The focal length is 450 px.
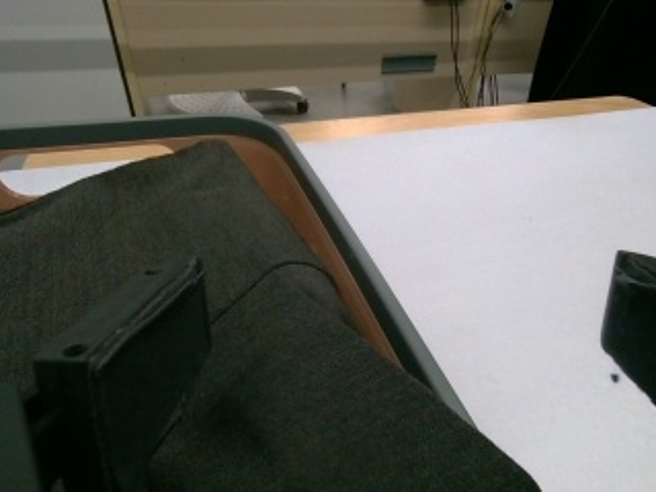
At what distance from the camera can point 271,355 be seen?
109 millimetres

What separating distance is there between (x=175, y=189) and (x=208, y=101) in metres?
1.80

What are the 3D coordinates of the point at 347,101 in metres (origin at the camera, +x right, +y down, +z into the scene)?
(0.102, -0.736, 2.262)

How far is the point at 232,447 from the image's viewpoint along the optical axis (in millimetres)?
93

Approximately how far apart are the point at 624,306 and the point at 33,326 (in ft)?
0.52

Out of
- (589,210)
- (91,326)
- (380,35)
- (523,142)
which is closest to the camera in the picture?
(91,326)

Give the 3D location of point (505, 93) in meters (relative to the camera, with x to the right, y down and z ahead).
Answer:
(0.770, -0.664, 1.878)

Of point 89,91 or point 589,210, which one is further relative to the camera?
point 89,91

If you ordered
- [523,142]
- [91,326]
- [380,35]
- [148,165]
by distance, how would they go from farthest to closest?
[380,35] → [523,142] → [148,165] → [91,326]

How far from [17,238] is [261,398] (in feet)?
0.42

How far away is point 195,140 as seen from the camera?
24.6 centimetres

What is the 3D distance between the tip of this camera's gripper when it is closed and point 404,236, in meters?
0.20

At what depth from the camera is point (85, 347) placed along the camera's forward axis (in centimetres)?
6.2

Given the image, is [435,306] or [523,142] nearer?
[435,306]

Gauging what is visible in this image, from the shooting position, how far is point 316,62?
144.1cm

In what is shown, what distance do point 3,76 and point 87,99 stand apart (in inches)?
7.19

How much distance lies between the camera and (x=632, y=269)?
77 mm

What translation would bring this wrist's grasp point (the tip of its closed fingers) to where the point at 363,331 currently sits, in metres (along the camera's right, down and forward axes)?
(-0.006, 0.020, 0.028)

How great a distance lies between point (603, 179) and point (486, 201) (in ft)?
0.44

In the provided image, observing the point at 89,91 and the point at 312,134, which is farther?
the point at 89,91

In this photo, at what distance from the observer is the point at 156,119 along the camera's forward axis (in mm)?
237

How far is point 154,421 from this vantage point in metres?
0.07

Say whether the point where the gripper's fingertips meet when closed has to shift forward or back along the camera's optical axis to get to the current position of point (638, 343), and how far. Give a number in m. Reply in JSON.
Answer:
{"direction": "back", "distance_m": 0.036}

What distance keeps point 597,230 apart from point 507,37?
1.51 metres

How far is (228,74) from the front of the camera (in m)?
1.38

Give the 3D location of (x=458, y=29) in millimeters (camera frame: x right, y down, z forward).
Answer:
(448, -744, 1496)

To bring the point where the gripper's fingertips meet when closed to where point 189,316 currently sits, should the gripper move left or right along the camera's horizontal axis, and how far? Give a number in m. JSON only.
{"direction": "left", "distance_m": 0.042}
